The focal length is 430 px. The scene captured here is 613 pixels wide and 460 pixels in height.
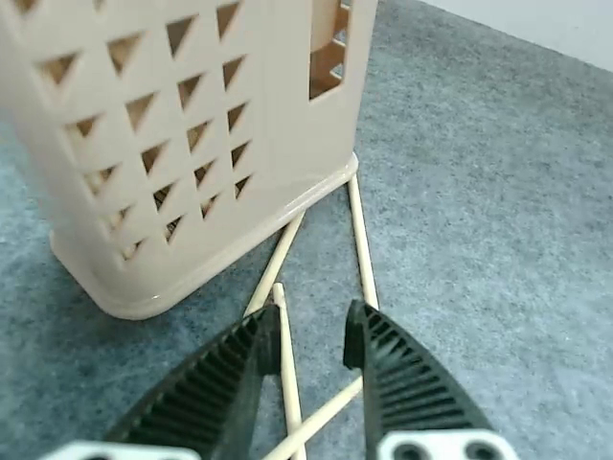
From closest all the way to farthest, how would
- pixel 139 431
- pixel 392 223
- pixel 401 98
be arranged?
pixel 139 431 < pixel 392 223 < pixel 401 98

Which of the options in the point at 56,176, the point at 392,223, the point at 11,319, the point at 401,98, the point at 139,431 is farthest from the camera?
the point at 401,98

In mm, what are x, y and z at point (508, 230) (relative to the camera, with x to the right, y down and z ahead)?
(113, 0, 261)

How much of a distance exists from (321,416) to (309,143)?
118 mm

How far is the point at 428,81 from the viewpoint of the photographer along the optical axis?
1.120ft

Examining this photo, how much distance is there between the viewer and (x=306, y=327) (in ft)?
0.645

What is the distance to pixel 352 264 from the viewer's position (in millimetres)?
222

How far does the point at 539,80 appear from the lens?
1.218 ft

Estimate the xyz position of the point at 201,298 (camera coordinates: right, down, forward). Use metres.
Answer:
(-0.054, 0.031, 0.195)

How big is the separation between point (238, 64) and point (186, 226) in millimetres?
63

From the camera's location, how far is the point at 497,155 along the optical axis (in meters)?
0.304

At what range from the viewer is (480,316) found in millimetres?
219

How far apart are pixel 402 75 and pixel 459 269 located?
0.178m

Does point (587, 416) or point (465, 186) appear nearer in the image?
point (587, 416)

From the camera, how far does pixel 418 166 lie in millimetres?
278

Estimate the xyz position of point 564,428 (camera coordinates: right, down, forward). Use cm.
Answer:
(10.9, 8.8, 19.2)

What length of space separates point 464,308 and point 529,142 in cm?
16.7

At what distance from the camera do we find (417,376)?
0.096 m

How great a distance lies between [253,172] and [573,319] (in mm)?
184

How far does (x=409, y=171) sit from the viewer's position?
0.274m

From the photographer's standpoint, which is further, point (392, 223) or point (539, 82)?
point (539, 82)

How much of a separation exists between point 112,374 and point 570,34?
41.4 cm
